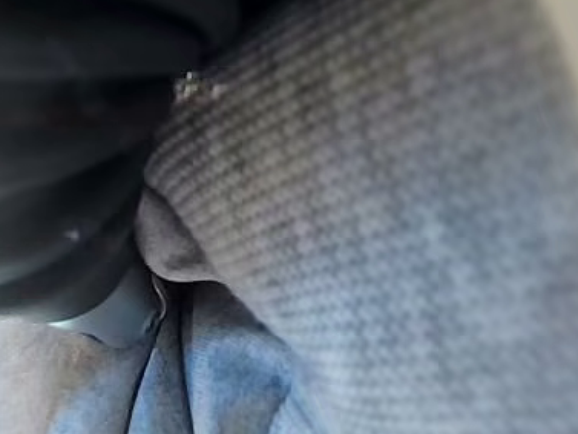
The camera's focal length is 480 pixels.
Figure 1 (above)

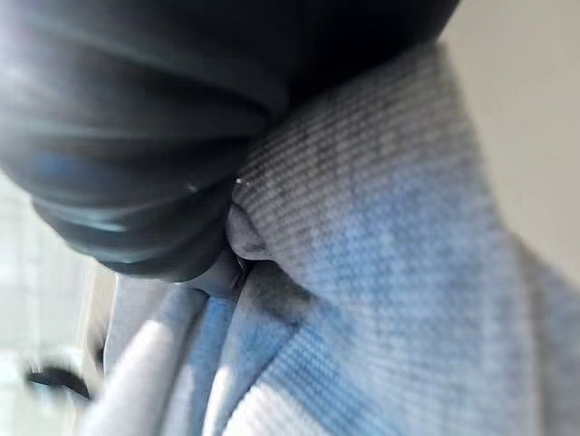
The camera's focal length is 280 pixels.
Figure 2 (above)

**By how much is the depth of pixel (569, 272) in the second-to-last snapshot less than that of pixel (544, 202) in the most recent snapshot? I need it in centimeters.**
2.0

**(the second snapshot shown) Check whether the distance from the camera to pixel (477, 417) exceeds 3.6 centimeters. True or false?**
true

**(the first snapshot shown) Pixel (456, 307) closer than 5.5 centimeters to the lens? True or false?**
false

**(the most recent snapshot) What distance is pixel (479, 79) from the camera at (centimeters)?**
9.7

